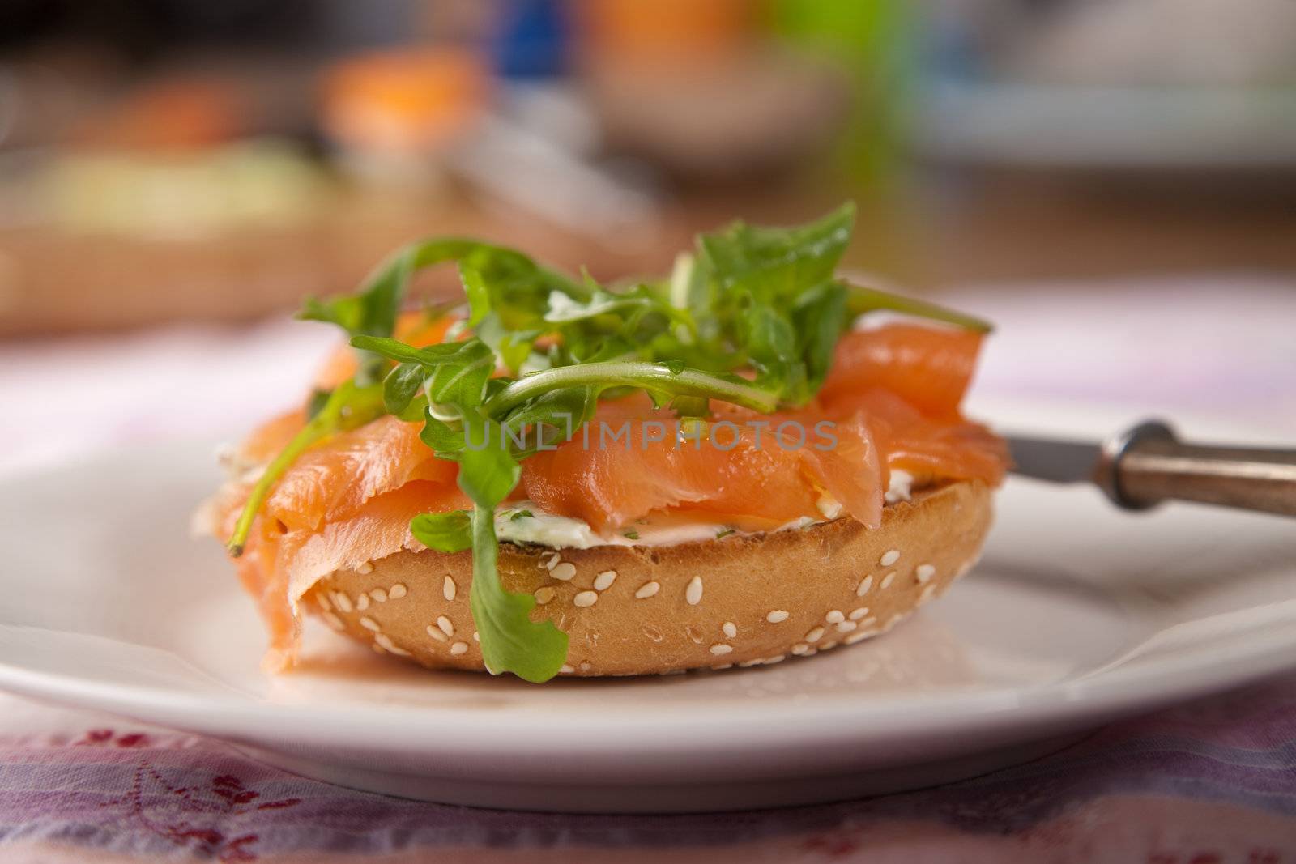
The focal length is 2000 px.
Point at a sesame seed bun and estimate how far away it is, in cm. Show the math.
Location: (675, 591)
Endpoints: (313, 611), (971, 565)
Size in pixels = sqrt((971 - 313)^2 + (611 - 565)^2) = 660 px
Real size ≈ 9.3 cm
Distance from the camera = focal length * real size / size in pixels = 2000 * 9.3 / 660 = 28.2 cm
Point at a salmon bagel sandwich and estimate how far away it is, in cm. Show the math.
Location: (621, 464)
Endpoints: (200, 516), (997, 438)
Size in pixels = sqrt((997 - 200)^2 + (516 - 438)^2) = 801 px
Real size ≈ 11.3 cm
Distance from the camera = focal length * real size / size in pixels = 2000 * 11.3 / 801 = 28.2 cm
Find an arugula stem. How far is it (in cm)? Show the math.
Location: (632, 378)
Endpoints: (492, 397), (777, 394)
Size in pixels = sqrt((777 - 492)^2 + (397 - 394)^2) = 285 px
Real size ≈ 3.8 cm
Distance from the camera = focal length * real size / size in pixels = 2000 * 3.8 / 285 = 26.7 cm
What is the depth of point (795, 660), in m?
0.30
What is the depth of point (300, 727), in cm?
23.1
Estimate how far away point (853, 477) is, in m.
0.28
